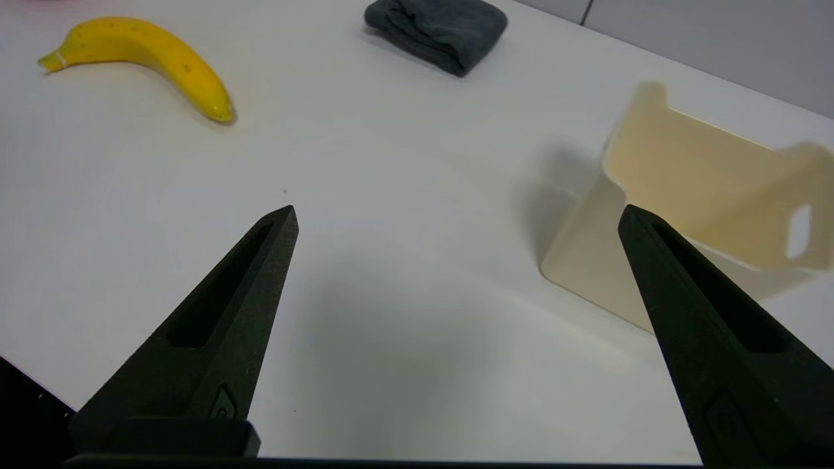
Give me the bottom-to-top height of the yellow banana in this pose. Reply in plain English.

It's 1.5 inches tall.

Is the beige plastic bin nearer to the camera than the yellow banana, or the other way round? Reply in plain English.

That would be the beige plastic bin.

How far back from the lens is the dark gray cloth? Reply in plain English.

Roughly 16.2 inches.

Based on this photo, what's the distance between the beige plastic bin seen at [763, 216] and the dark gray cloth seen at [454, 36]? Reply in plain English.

They're about 11.7 inches apart.

